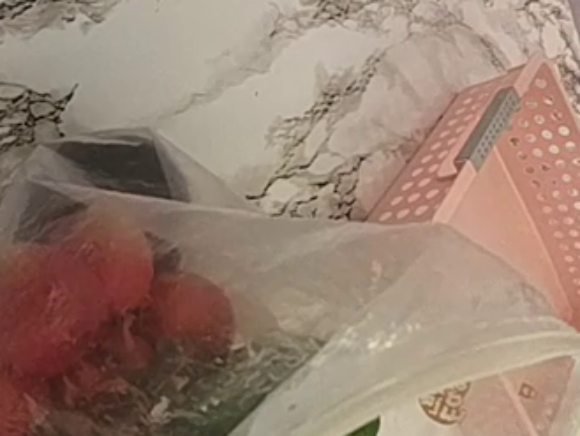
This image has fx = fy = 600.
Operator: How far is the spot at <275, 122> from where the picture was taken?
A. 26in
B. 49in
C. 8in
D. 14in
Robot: D
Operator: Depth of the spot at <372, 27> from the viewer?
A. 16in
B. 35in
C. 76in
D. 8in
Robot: A
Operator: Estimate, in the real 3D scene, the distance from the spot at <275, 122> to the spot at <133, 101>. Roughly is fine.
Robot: 4in
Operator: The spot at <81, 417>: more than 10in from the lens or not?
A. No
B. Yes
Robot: A
